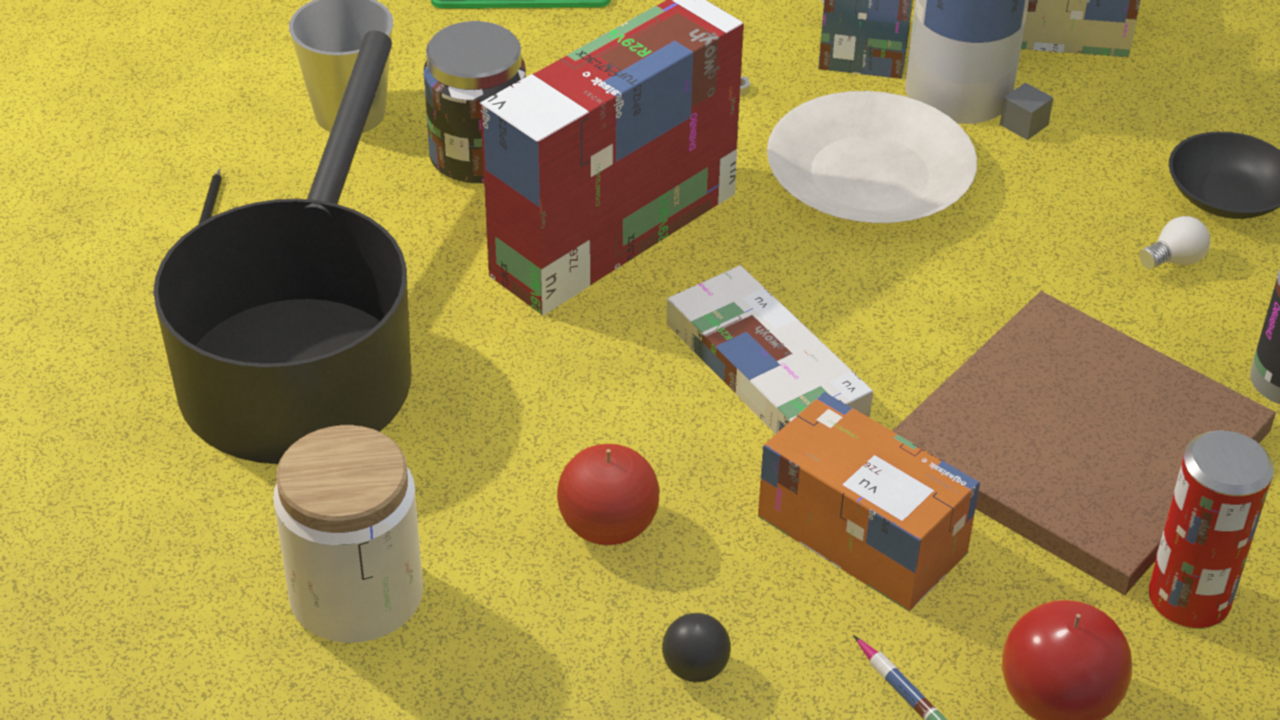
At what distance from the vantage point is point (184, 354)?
1.437 metres

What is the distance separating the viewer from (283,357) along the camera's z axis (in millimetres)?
1550

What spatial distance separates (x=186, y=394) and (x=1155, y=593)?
0.652 m

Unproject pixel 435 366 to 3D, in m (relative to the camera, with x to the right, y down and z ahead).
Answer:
(-0.145, 0.005, 1.552)

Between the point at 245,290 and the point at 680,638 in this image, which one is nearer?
the point at 680,638

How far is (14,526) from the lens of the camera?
1438 mm

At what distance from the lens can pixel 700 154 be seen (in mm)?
1628

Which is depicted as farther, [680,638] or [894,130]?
[894,130]

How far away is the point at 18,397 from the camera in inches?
60.01

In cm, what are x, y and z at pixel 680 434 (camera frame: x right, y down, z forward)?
(2.8, 5.1, 150.6)

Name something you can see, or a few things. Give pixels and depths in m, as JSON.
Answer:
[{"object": "jar", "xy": [348, 533], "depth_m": 1.301}, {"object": "can", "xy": [1210, 528], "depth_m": 1.319}]

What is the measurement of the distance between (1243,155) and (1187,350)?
22.3cm

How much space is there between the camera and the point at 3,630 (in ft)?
4.514

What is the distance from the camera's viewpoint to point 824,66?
1.806 m

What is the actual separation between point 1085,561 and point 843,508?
0.167 m

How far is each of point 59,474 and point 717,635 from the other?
470 millimetres

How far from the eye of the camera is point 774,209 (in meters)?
1.681

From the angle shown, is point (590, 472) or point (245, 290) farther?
point (245, 290)
